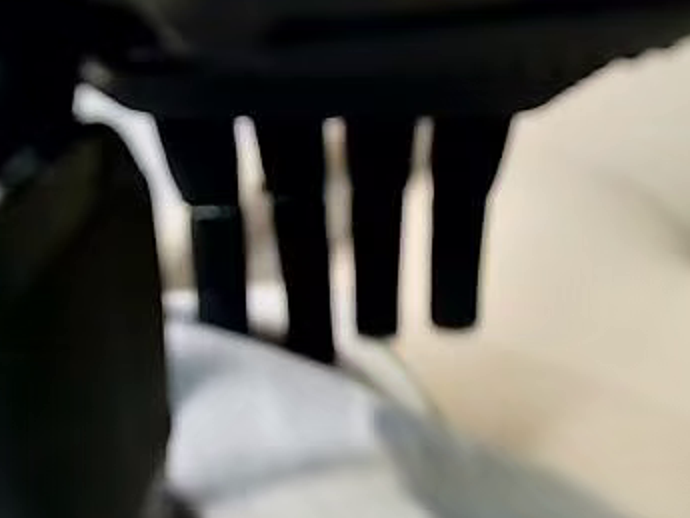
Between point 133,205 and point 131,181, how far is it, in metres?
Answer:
roughly 0.003 metres
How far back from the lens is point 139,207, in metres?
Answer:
roughly 0.073 metres
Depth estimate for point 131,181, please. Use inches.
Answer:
roughly 2.8 inches
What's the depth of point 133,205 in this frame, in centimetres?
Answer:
roughly 7.1 centimetres
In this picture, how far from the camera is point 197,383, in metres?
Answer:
roughly 0.155 metres
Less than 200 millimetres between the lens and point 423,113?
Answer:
yes
